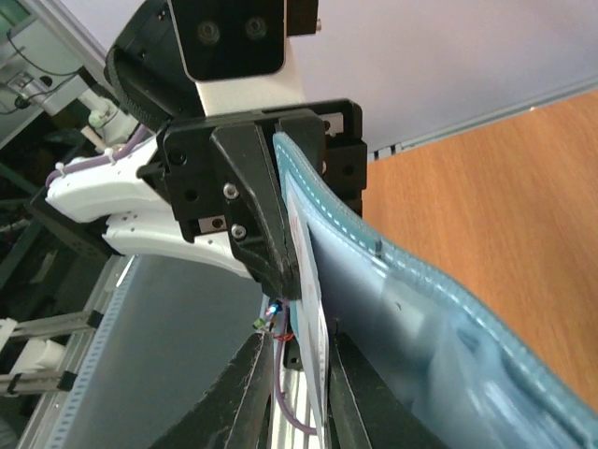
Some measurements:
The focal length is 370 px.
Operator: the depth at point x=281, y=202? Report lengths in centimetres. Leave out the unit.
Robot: 12.8
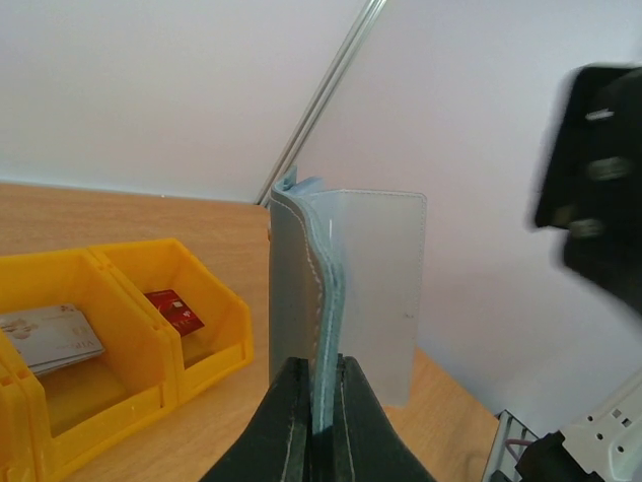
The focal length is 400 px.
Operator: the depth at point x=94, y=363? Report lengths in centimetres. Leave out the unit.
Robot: 38.1
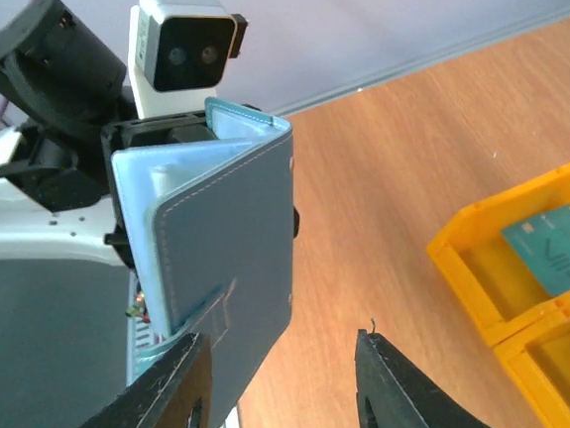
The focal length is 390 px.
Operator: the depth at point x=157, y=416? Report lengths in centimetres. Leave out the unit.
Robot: 6.4
